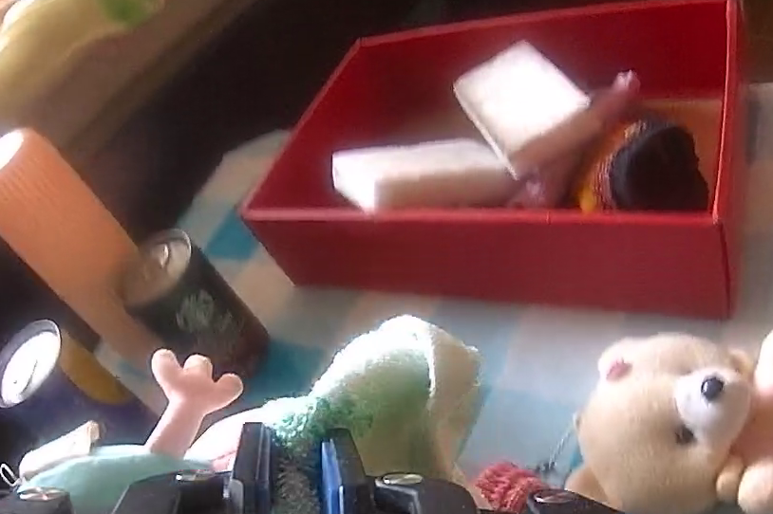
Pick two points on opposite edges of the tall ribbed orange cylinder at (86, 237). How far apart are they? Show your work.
True size: about 5.7 cm
Endpoints: (42, 279), (112, 215)
Size in the image = sqrt((112 - 42)^2 + (279 - 215)^2) = 95 px
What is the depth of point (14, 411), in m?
0.347
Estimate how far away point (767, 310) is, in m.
0.278
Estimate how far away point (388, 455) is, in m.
0.133
